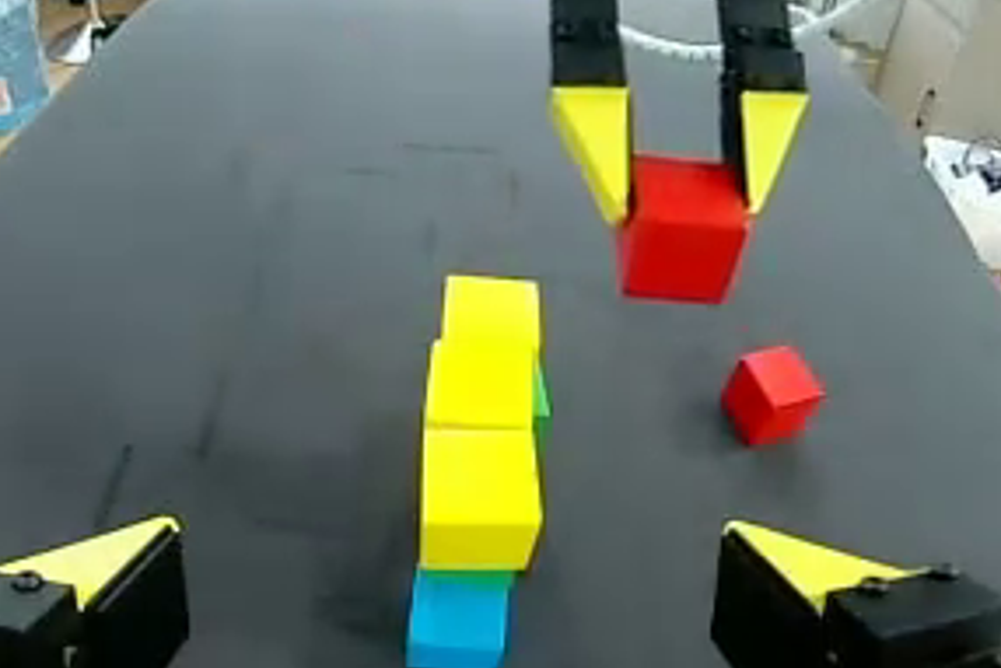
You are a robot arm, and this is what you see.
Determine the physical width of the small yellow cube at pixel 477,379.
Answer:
1.2 inches
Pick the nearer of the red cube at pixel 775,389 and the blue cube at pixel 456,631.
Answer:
the blue cube
